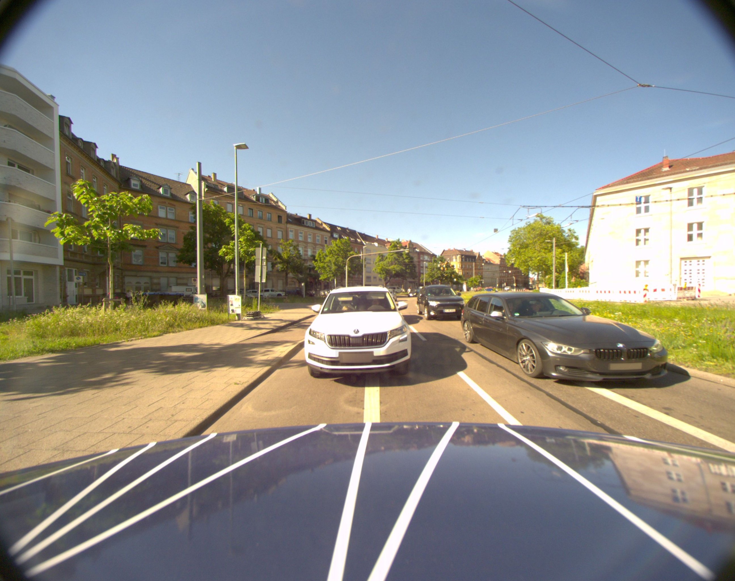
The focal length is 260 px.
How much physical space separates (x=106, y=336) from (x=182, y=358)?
3754mm

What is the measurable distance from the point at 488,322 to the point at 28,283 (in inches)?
1469

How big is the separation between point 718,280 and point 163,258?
67017 millimetres

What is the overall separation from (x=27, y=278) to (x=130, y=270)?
14.9m

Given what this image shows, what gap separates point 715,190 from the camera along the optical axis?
82.7ft

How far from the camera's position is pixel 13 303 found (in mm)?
20621

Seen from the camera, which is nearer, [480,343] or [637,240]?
[480,343]

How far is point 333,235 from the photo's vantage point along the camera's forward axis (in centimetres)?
6792

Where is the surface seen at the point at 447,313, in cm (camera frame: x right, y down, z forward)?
(345, 90, 1132)

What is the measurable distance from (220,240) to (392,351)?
30962mm

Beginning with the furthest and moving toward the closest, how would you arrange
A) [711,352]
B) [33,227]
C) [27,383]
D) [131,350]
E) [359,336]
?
[33,227] → [131,350] → [711,352] → [27,383] → [359,336]

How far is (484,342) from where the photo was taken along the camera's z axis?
6.00 meters

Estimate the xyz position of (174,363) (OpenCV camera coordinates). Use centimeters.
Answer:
(-430, 156, 571)

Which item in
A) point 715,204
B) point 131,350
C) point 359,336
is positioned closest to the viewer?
point 359,336

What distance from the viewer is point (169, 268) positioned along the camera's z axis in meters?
39.7

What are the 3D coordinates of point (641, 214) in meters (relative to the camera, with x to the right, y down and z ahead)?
(30.02, -8.70, 28.42)

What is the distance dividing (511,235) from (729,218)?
114 feet

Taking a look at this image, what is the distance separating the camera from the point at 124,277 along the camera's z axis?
3576 centimetres

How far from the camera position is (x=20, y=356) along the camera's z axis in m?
6.00

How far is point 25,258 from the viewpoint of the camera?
2029 cm

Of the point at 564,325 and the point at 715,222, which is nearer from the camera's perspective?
the point at 564,325

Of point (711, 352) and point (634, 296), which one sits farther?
point (634, 296)

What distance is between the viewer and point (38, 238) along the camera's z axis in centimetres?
2282
